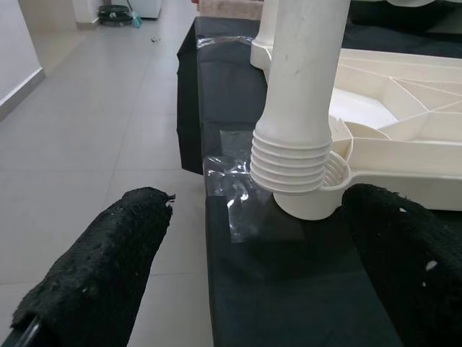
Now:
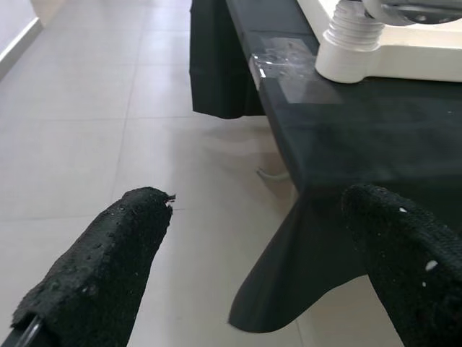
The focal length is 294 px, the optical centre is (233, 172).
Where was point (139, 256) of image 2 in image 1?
on the gripper
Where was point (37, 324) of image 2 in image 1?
on the gripper
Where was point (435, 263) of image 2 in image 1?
on the gripper
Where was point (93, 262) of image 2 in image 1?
on the gripper
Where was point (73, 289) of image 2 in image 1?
on the gripper
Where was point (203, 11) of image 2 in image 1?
[189, 75]
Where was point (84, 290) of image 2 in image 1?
on the gripper
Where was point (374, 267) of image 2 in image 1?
on the gripper
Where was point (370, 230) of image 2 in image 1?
on the gripper
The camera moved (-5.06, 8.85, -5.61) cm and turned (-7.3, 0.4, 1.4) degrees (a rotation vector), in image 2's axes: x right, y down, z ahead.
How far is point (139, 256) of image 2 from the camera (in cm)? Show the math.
Same point in image 1: it moves with the camera, so can't triangulate
Depth ≈ 7.7 cm
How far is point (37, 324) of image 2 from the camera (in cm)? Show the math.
Same point in image 1: it moves with the camera, so can't triangulate
Depth ≈ 5.2 cm
